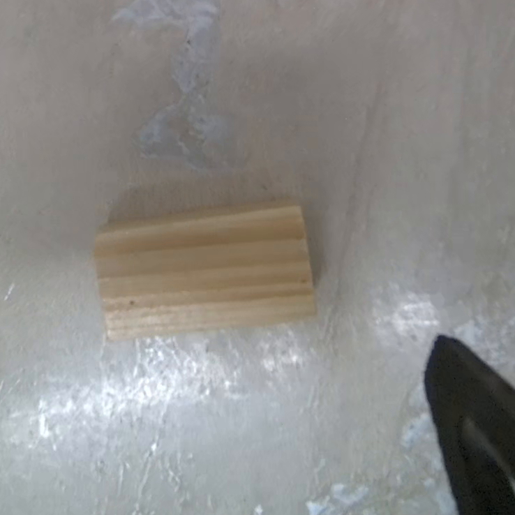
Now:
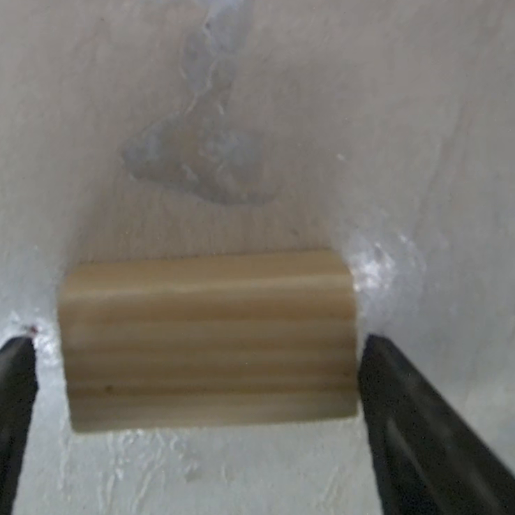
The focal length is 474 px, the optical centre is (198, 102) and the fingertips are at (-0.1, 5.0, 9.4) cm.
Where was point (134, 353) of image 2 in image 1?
[148, 272]
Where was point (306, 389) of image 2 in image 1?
[276, 295]
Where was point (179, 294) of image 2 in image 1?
[179, 228]
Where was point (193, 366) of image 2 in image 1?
[190, 279]
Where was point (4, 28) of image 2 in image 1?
[50, 56]
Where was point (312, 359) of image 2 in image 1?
[278, 271]
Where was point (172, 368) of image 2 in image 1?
[175, 281]
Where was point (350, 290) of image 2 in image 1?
[301, 218]
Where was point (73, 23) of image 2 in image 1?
[97, 49]
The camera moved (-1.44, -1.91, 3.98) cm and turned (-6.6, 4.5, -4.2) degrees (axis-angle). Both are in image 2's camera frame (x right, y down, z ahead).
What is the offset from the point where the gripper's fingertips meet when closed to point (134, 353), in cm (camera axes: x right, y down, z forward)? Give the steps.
Same point in image 1: (148, 272)
Lens distortion: small
Corrected for the turn = (148, 272) rotated by (6.6, -4.5, 4.2) degrees = (102, 209)
Parallax in y = 209 - 353 = -144 px
Pixels from centre = 209 - 102 = 107 px
Depth = (focal length * move down - pixels from centre * move ahead) / parallax = (474 * (-1.91) - 107 * 3.98) / (-144) = (-905.34 - 425.86) / (-144) = -1331.2 / (-144) = 9.2 cm
Right of the camera ≈ -1.3 cm
Down from the camera ≈ 4.6 cm
Offset = (right, down, depth) - fingertips = (-1.3, 4.6, 9.2) - (-0.1, 5.0, 9.4) = (-1.2, -0.4, -0.2) cm
Between the fingers? yes
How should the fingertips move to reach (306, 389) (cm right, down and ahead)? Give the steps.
Same point in image 1: (276, 295)
Lens distortion: small
Corrected for the turn = (276, 295) rotated by (6.6, -4.5, 4.2) degrees = (224, 236)
Parallax in y = 236 - 389 = -153 px
Pixels from centre = 236 - 102 = 134 px
Depth = (focal length * move down - pixels from centre * move ahead) / parallax = (474 * (-1.91) - 134 * 3.98) / (-153) = (-905.34 - 533.32) / (-153) = -1438.66 / (-153) = 9.4 cm
Right of the camera ≈ 2.2 cm
Down from the camera ≈ 5.3 cm
Offset = (right, down, depth) - fingertips = (2.2, 5.3, 9.4) - (-0.1, 5.0, 9.4) = (2.3, 0.3, 0.0) cm
Between the fingers? maybe
